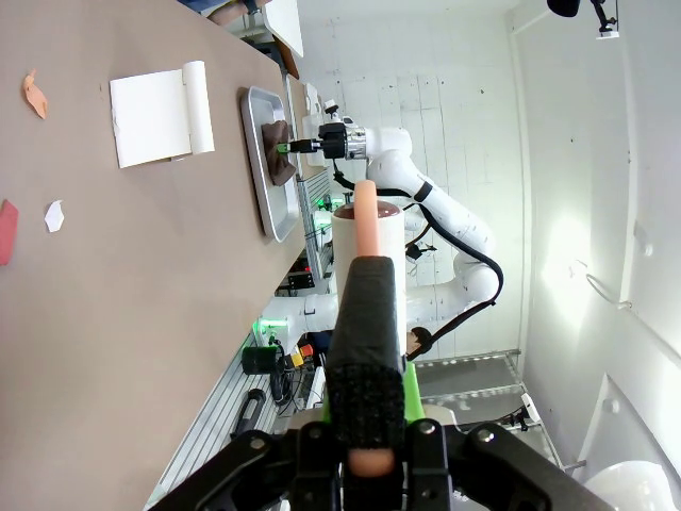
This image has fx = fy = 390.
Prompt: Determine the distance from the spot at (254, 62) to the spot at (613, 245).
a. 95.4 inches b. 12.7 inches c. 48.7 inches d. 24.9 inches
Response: a

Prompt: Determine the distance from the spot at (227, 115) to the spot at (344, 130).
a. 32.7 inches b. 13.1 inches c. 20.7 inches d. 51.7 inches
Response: b

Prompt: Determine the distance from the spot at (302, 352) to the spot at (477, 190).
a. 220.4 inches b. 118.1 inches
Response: b

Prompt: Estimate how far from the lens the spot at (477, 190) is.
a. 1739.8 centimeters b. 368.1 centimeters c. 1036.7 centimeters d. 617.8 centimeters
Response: b

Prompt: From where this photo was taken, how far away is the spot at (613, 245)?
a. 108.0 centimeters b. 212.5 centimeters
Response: b

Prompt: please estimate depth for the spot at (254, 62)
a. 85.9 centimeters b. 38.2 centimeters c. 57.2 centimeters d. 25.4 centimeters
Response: a

